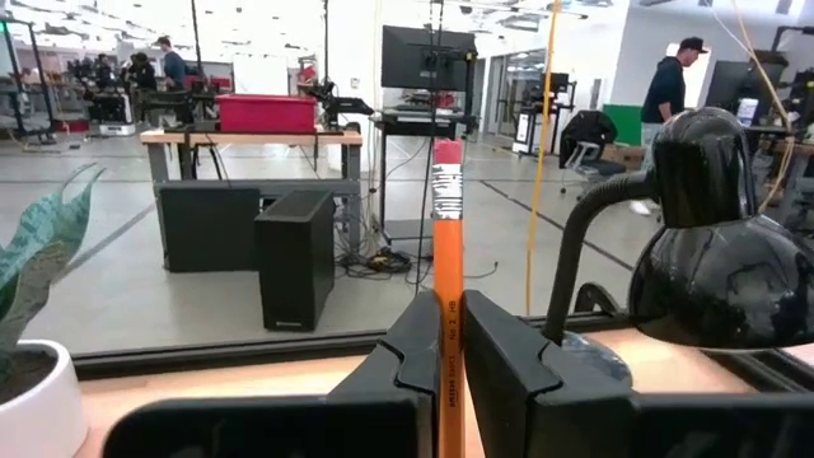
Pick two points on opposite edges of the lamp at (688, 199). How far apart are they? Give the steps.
Actual size ≈ 16.2 cm
Edges: (679, 342), (694, 111)
Size in the image = sqrt((694 - 679)^2 + (342 - 111)^2) = 231 px
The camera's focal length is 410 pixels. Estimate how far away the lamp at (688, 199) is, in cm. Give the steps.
Depth = focal length * actual size / size in the image = 410 * 16.2 / 231 = 28.8 cm
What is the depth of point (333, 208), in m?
2.381
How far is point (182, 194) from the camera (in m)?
2.358
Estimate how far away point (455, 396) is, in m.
0.098
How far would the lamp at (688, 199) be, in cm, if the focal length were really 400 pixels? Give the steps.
Depth = focal length * actual size / size in the image = 400 * 16.2 / 231 = 28.1 cm
